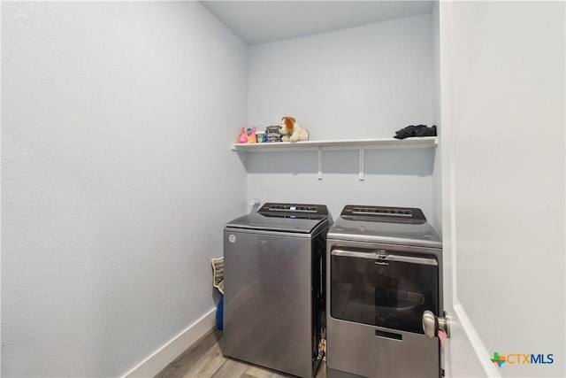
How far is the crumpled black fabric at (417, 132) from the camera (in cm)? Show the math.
Opposite edges: (395, 133), (436, 129)
True span ≈ 31.7 cm
Span in pixels = √((436 - 395)² + (133 - 129)²) = 41 px
Focal length ≈ 250 px
Depth = focal length × true span / span in pixels = 250 × 31.7 / 41 = 193.3 cm
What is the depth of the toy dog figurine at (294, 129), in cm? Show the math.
Opposite edges: (279, 131), (308, 131)
True span ≈ 26.9 cm
Span in pixels = 308 - 279 = 29 px
Depth = focal length × true span / span in pixels = 250 × 26.9 / 29 = 231.9 cm
